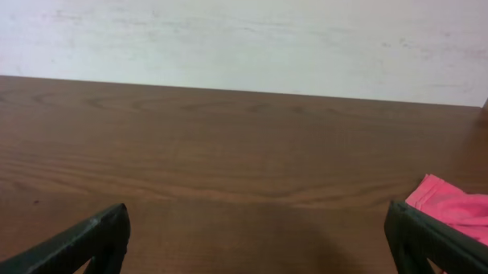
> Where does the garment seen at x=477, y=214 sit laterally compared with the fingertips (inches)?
10.2 inches right.
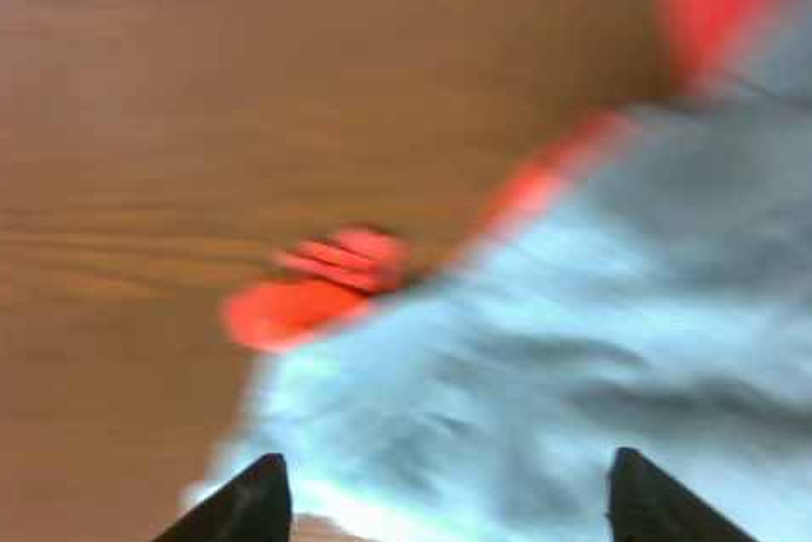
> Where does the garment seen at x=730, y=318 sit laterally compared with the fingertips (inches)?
5.1 inches right.
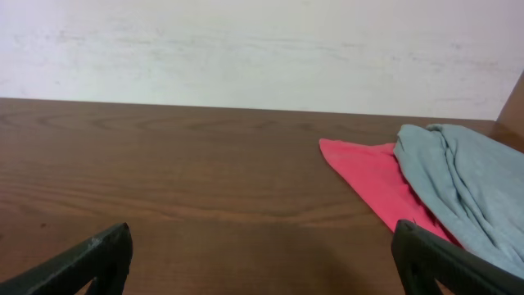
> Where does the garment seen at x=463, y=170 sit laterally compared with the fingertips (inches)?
10.9 inches right.
